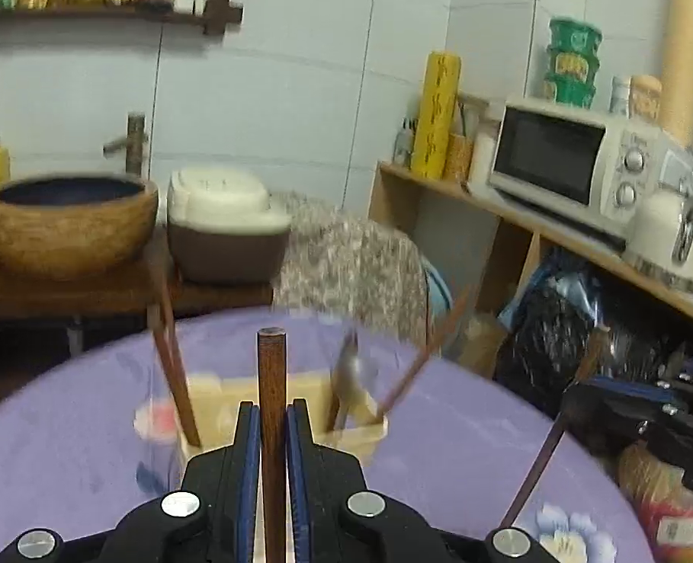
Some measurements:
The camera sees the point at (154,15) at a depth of 36 inches.
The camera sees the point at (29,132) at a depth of 37 inches.
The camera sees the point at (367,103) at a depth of 53 inches.
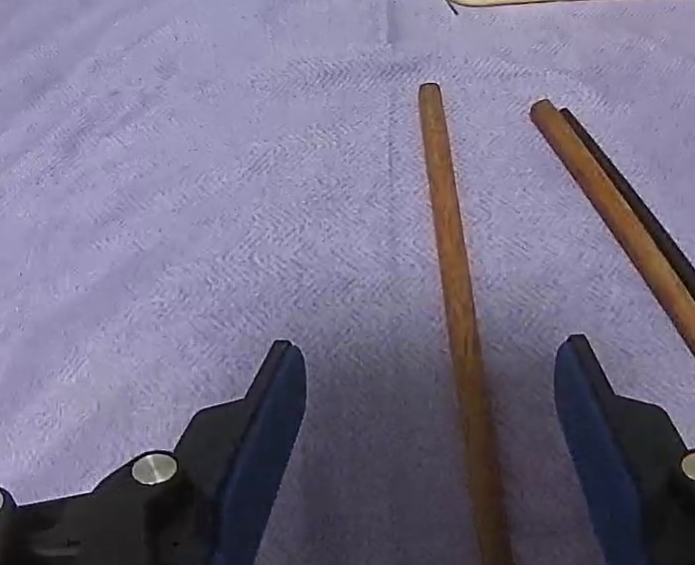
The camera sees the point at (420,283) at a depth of 6 inches.
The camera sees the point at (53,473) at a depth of 5 inches.
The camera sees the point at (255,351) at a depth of 6 inches.
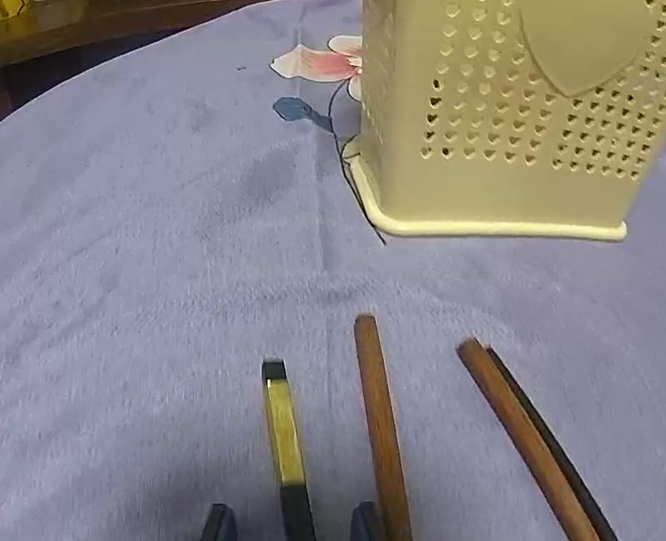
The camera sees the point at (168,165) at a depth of 9 inches.
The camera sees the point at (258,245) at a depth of 8 inches.
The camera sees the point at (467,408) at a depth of 6 inches.
